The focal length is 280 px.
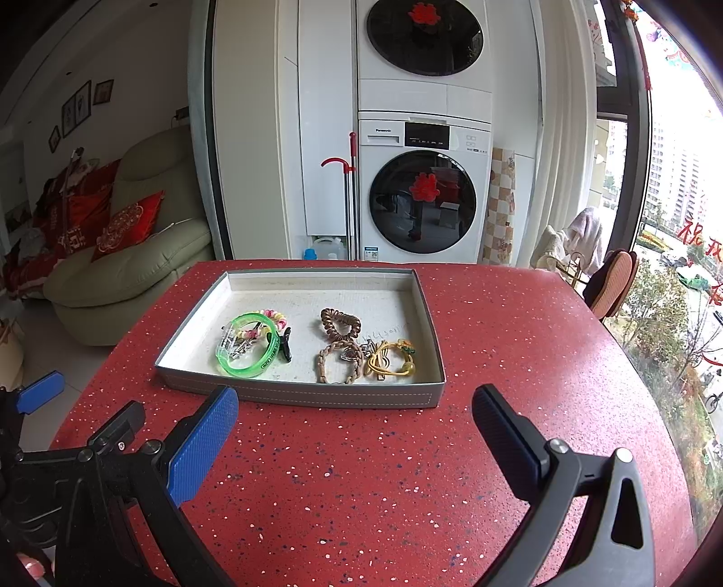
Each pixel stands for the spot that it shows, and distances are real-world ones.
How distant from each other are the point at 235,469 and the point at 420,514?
152mm

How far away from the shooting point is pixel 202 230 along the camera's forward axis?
990 mm

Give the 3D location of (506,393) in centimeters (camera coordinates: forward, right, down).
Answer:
(24.7, 15.7, 8.7)

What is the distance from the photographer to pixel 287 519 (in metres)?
0.157

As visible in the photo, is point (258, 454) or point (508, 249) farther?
point (508, 249)

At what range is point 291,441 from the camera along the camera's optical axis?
0.215 meters

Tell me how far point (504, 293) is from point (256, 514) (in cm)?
43.8

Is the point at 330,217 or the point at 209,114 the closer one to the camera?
the point at 209,114

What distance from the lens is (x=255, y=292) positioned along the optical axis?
413 millimetres

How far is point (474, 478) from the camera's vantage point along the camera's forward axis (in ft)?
0.582

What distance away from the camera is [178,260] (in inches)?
32.56

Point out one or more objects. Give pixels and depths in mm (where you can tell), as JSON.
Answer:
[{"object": "yellow cord bracelet", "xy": [393, 361]}, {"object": "table stand stacked washing machines", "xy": [423, 199], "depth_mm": 1154}, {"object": "chair", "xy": [610, 285]}, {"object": "green bangle", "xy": [269, 357]}, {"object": "pastel coil tie", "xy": [274, 314]}, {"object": "red-handled mop", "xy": [353, 146], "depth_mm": 900}]

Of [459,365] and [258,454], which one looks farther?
[459,365]

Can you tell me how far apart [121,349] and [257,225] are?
80.5 centimetres

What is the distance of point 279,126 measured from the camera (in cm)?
79.2

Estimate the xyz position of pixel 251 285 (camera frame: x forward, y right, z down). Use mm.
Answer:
(412, -161, -36)

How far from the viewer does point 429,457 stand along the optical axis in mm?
200

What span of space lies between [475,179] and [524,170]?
39.6 cm
